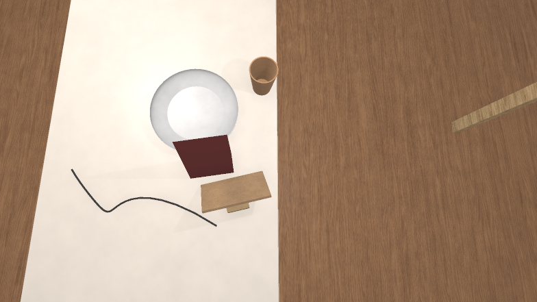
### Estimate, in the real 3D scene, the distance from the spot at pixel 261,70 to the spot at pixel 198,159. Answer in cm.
31 centimeters

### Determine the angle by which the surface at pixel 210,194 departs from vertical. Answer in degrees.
41°

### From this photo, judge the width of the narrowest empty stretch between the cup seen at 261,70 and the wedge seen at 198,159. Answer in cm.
18 centimeters

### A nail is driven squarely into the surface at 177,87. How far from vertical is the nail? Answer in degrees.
18°

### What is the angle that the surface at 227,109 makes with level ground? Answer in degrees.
18°

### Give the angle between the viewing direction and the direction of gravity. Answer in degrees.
13°

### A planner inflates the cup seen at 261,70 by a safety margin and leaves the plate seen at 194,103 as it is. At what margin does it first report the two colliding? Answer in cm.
5 centimeters

